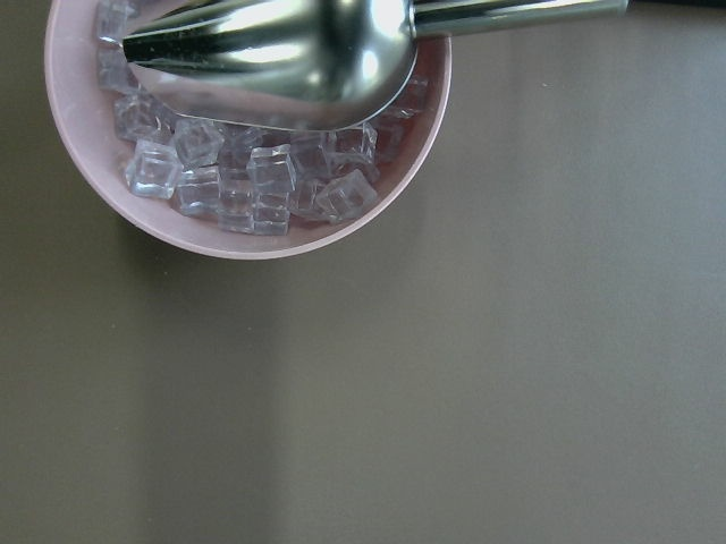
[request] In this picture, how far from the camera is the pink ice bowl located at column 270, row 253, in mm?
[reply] about 258 mm
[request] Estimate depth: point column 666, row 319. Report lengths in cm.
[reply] about 35.9 cm
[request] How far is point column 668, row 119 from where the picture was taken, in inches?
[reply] about 14.2 in
